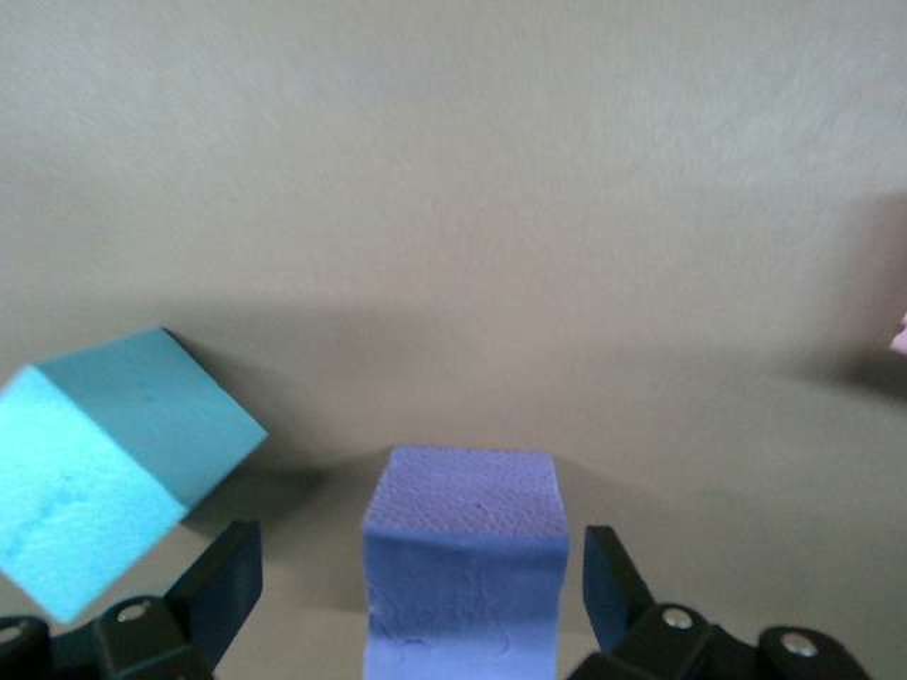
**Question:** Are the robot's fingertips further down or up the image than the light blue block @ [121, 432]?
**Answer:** down

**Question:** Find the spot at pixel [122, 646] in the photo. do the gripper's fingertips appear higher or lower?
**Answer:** higher

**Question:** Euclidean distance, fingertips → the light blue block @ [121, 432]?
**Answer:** about 0.092 metres

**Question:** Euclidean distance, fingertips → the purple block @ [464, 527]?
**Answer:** about 0.020 metres

